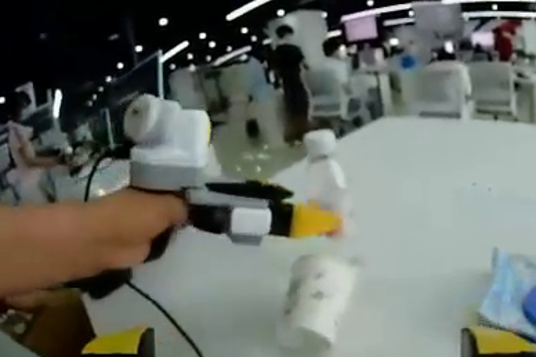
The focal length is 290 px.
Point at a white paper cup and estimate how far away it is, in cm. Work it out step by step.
Location: (321, 278)
Endpoints: (287, 296), (346, 309)
Apparent span = √((346 - 287)² + (309 - 296)²) = 60 px
Physical span ≈ 5.8 cm
Distance from the camera = focal length · physical span / apparent span = 290 · 5.8 / 60 = 28.0 cm
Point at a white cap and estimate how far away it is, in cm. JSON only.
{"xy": [321, 140], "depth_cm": 29.9}
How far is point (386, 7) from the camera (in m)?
4.273
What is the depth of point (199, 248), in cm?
49.9
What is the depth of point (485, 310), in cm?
22.8
